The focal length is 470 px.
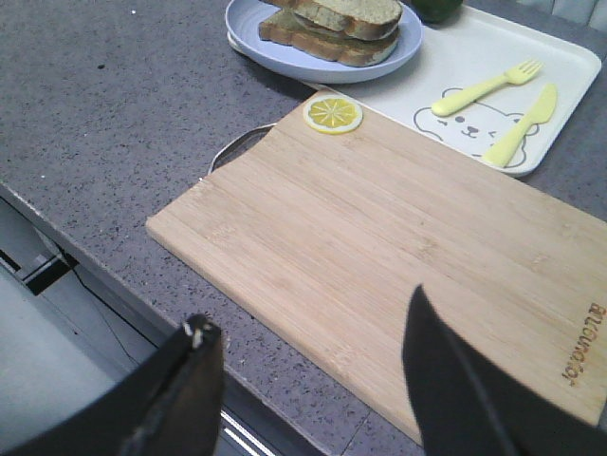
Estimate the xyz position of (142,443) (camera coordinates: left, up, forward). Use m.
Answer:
(0.022, -0.032, 0.067)

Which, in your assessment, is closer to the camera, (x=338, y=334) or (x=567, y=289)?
(x=338, y=334)

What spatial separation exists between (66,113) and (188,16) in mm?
220

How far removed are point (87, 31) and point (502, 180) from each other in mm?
497

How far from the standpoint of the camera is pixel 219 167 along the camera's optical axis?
40.4cm

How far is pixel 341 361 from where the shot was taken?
30.3 cm

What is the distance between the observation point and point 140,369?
3.42 inches

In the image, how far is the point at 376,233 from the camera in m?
0.370

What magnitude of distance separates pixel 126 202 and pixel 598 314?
0.370 meters

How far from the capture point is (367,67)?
46.9 centimetres

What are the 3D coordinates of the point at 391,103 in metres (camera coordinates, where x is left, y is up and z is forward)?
(-0.096, 0.121, 0.497)

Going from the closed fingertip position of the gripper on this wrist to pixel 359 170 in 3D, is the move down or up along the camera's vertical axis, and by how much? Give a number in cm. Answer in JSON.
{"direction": "up", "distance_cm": 7.3}

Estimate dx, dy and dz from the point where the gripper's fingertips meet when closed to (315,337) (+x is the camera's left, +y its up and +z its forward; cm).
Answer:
(-0.7, -4.8, 19.5)

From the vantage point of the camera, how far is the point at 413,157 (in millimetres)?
426

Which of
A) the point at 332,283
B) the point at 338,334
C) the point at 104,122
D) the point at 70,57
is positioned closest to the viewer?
the point at 338,334

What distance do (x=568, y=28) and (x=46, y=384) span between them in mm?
1264

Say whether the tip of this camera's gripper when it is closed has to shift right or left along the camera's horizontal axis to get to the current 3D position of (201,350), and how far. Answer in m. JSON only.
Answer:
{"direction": "left", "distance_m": 0.023}

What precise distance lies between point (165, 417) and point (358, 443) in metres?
0.242

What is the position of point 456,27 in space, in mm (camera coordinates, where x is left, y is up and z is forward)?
(-199, 242, 602)

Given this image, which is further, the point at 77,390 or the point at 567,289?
the point at 77,390

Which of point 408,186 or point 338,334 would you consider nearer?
point 338,334

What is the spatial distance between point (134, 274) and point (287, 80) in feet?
0.917

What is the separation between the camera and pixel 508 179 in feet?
1.348

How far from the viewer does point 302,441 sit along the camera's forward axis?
0.963ft

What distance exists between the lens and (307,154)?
0.422 metres

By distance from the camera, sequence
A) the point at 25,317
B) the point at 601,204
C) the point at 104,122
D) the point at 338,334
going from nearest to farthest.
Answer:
1. the point at 338,334
2. the point at 601,204
3. the point at 104,122
4. the point at 25,317

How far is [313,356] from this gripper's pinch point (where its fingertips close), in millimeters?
203
